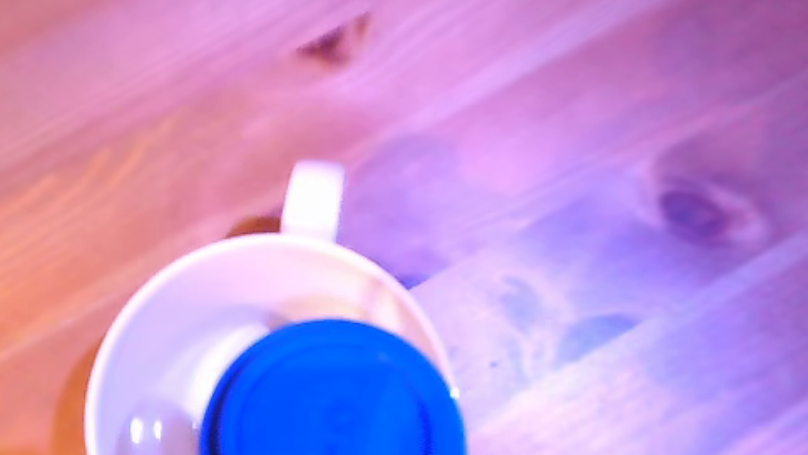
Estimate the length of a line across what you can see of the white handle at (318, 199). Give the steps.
True span ≈ 1.4 cm
Edges: (287, 194), (339, 204)
Span in the image = √((339 - 287)² + (204 - 194)²) = 53 px
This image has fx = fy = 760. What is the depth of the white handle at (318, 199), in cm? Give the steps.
Distance from the camera = focal length · true span / span in the image = 760 · 1.4 / 53 = 20.1 cm
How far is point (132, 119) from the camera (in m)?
0.261
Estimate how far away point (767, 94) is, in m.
0.263
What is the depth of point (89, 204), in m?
0.256
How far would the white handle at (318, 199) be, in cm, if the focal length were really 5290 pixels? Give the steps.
Distance from the camera = focal length · true span / span in the image = 5290 · 1.4 / 53 = 139.7 cm
